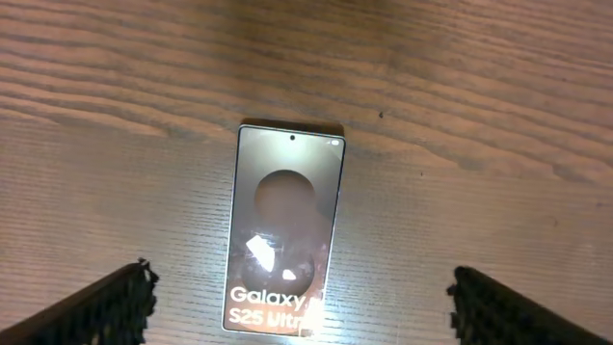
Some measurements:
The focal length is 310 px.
**camera to the phone @ (x=285, y=225) distance pls**
0.233 meters

**Q: distance between the surface at (x=511, y=267) and the phone @ (x=285, y=225)?**
0.193 meters

**The surface at (x=56, y=318) — depth?**
0.065 meters

